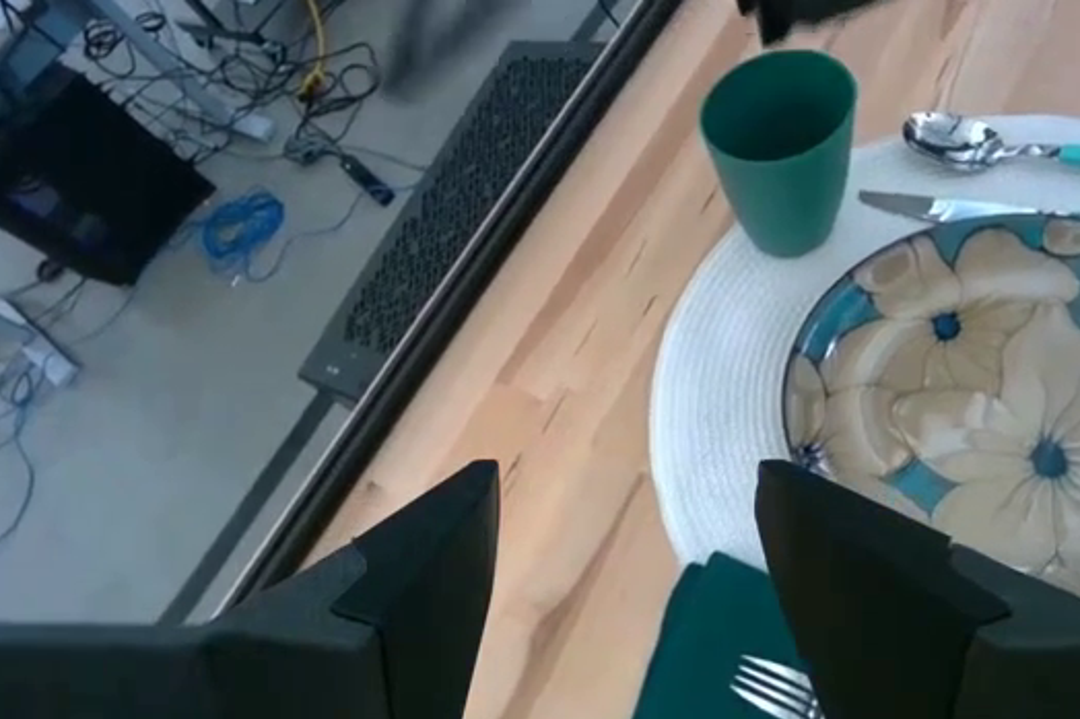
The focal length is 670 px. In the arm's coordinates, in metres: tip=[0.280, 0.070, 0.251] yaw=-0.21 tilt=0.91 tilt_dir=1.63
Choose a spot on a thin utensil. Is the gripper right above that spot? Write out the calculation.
Thin utensil: at (773, 687)
Where the gripper would land: (769, 663)
Gap right in the image ≈ 0.000 m
Gap up in the image ≈ -0.010 m
Image right, in the arm's axes = (cos(yaw), sin(yaw)) = (cos(-0.21), sin(-0.21)) = (0.978, -0.208)
Image up, in the arm's axes = (-sin(yaw), cos(yaw)) = (0.208, 0.978)
Move = gap right * image right + gap up * image up = 0.000 * (0.978, -0.208) + (-0.010) * (0.208, 0.978) = (-0.002, -0.010) m
Goal = tip + move = (0.280, 0.070) + (-0.002, -0.010) = (0.278, 0.060) m
Length of the move = sqrt((-0.002)^2 + (-0.010)^2) = 0.010 m
Lined up (within 0.02 m)? 0.010 < 0.02, so yes
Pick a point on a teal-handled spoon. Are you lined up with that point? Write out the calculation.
Teal-handled spoon: at (957, 141)
Where the gripper would land: (769, 663)
Gap right in the image ≈ 0.154 m
Gap up in the image ≈ 0.288 m
Image right, in the arm's axes = (cos(yaw), sin(yaw)) = (cos(-0.21), sin(-0.21)) = (0.978, -0.208)
Image up, in the arm's axes = (-sin(yaw), cos(yaw)) = (0.208, 0.978)
Move = gap right * image right + gap up * image up = 0.154 * (0.978, -0.208) + 0.288 * (0.208, 0.978) = (0.211, 0.250) m
Goal = tip + move = (0.280, 0.070) + (0.211, 0.250) = (0.491, 0.320) m
Length of the move = sqrt(0.211^2 + 0.250^2) = 0.327 m
Lined up (within 0.02 m)? 0.327 >= 0.02, so no
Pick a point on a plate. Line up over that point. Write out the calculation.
Plate: at (1006, 367)
Where the gripper would land: (769, 663)
Gap right in the image ≈ 0.137 m
Gap up in the image ≈ 0.134 m
Image right, in the arm's axes = (cos(yaw), sin(yaw)) = (cos(-0.21), sin(-0.21)) = (0.978, -0.208)
Image up, in the arm's axes = (-sin(yaw), cos(yaw)) = (0.208, 0.978)
Move = gap right * image right + gap up * image up = 0.137 * (0.978, -0.208) + 0.134 * (0.208, 0.978) = (0.162, 0.103) m
Goal = tip + move = (0.280, 0.070) + (0.162, 0.103) = (0.442, 0.173) m
Length of the move = sqrt(0.162^2 + 0.103^2) = 0.192 m
Already lined up (within 0.02 m)? 0.192 >= 0.02, so no
